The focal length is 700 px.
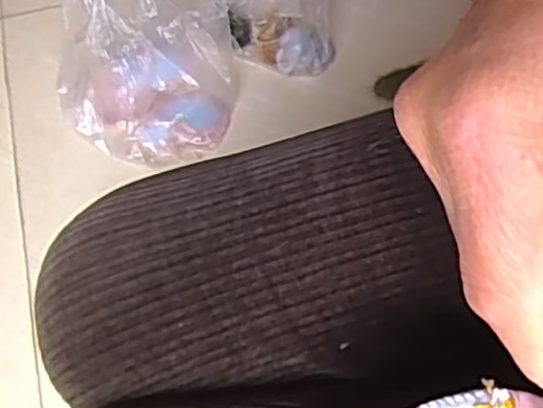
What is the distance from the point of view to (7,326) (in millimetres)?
682

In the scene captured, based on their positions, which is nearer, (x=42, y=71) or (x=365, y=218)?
(x=365, y=218)

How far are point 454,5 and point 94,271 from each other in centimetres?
77.7

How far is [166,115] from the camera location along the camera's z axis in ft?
2.567

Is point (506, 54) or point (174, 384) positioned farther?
point (174, 384)

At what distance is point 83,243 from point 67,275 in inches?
0.53

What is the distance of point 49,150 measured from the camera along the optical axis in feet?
2.586

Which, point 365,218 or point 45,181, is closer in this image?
point 365,218

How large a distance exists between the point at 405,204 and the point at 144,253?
103 millimetres

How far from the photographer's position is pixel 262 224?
0.272m

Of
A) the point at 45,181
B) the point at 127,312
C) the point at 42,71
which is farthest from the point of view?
the point at 42,71

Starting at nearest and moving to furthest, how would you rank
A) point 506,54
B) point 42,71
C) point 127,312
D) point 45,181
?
point 506,54 → point 127,312 → point 45,181 → point 42,71

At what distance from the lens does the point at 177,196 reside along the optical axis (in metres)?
0.285

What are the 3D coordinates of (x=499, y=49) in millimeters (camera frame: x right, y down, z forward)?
(49, -33, 146)

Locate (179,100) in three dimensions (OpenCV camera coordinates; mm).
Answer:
(-102, -115, 777)

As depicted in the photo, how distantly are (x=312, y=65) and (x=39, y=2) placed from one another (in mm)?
367

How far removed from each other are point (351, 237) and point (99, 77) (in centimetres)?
55.7

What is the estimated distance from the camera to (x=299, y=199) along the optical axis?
27.5cm

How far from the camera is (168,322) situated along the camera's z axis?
10.60 inches

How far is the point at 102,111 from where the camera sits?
2.574 ft

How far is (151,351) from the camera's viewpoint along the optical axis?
271 millimetres

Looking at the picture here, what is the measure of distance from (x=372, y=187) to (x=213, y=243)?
0.218 ft

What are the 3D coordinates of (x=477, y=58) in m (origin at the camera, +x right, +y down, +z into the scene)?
(0.045, -0.032, 0.148)
